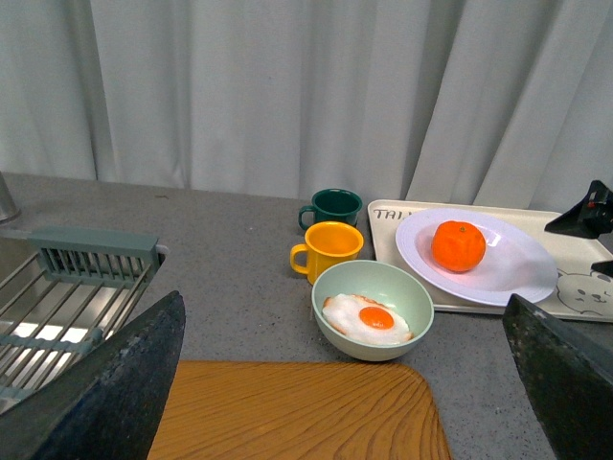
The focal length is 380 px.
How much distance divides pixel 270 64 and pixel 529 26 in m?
0.378

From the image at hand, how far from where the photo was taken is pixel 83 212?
2.157 feet

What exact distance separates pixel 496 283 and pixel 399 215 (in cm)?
20.4

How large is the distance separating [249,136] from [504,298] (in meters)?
0.467

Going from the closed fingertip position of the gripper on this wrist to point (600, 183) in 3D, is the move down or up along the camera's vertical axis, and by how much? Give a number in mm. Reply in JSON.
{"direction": "up", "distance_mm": 83}

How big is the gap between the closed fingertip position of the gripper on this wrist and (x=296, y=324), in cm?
36.9

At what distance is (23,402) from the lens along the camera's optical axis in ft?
0.205

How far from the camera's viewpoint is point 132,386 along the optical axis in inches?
2.91

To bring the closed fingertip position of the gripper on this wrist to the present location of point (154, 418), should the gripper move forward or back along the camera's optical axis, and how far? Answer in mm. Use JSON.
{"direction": "back", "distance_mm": 17}

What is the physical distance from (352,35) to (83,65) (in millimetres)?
449

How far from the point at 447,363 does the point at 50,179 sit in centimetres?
77.9

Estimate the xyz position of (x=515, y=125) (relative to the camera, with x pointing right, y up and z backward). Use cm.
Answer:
(33.0, 17.4, -59.7)

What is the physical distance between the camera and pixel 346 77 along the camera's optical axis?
600 mm

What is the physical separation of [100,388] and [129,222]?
24.73 inches

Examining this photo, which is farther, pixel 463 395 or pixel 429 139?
pixel 429 139

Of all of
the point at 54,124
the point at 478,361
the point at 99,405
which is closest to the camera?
the point at 99,405

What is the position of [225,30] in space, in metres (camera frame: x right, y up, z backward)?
(-0.120, 0.307, -0.568)

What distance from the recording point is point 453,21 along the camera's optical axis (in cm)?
54.8

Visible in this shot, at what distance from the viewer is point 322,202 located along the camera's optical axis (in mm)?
598

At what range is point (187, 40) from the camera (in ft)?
1.951

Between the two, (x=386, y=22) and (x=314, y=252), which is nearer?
(x=314, y=252)

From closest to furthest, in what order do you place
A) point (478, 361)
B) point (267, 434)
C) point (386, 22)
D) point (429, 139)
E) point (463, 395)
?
point (267, 434) → point (463, 395) → point (478, 361) → point (386, 22) → point (429, 139)

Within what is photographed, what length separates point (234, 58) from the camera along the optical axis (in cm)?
59.2

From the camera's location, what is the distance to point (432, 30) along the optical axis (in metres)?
0.555

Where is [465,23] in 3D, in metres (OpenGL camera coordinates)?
(0.222, 0.295, -0.526)

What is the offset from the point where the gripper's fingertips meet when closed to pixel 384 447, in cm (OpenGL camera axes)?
(5.9, -16.2, -22.8)
